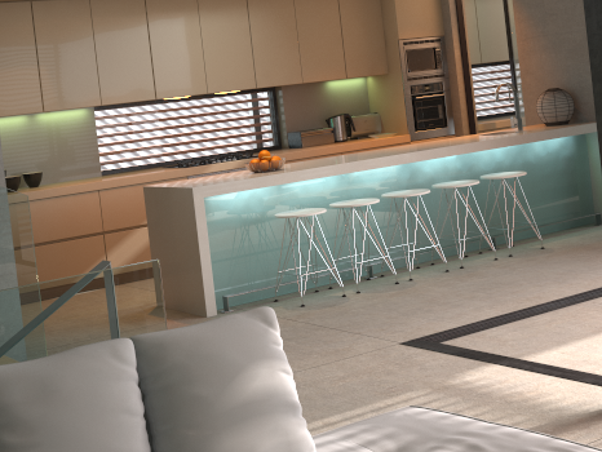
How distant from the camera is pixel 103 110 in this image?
1048cm

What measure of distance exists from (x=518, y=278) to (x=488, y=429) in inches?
181

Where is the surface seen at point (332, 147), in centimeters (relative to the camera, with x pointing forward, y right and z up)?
(1092, 30, 75)

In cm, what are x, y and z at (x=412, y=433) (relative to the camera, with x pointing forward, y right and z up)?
(366, 35, -64)

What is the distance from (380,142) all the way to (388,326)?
14.5ft

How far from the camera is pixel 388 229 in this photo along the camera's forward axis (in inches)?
354

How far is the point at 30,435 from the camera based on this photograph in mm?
2987

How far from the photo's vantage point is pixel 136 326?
12.8ft

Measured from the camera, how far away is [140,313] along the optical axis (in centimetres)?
392

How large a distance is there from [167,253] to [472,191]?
2402 mm

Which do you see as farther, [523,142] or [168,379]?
[523,142]

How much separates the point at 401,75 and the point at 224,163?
7.30 ft

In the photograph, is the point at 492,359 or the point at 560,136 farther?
the point at 560,136

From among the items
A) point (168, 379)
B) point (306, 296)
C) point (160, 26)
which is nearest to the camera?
point (168, 379)

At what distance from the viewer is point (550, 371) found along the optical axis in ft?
18.5

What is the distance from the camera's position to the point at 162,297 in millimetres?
3958

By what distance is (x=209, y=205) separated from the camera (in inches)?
320

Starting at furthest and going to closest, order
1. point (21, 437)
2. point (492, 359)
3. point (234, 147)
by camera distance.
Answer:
point (234, 147) > point (492, 359) > point (21, 437)

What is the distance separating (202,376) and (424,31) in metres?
8.69

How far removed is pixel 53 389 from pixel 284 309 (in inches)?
194

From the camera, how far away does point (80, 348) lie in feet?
10.4

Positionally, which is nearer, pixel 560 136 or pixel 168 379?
pixel 168 379

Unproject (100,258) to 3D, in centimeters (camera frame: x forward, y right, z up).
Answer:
(971, -169, -27)
